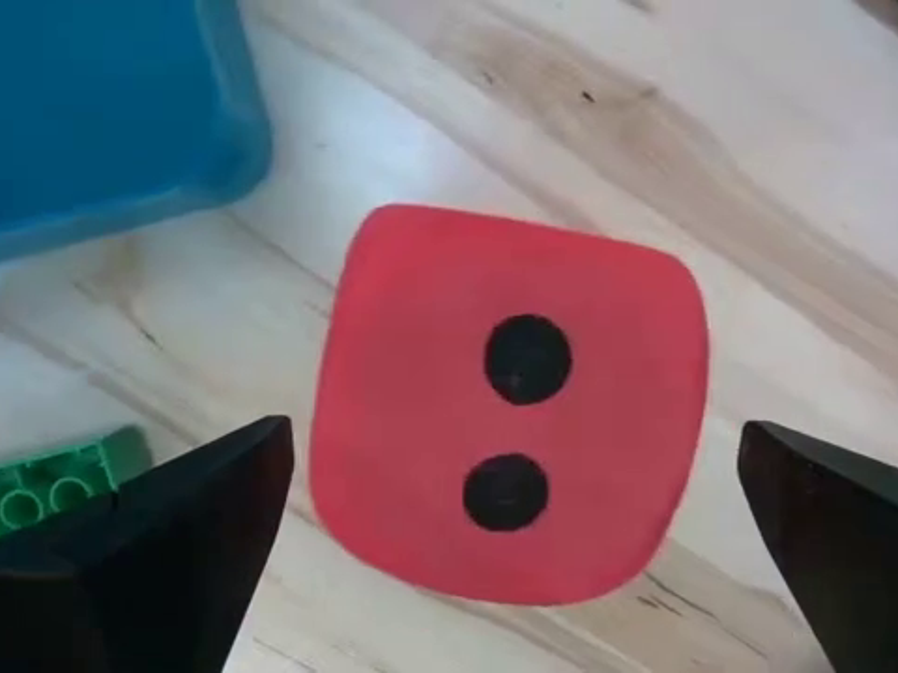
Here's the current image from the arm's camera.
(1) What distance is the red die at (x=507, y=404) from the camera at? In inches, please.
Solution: 4.8
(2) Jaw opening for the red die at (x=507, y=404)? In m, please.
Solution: 0.078
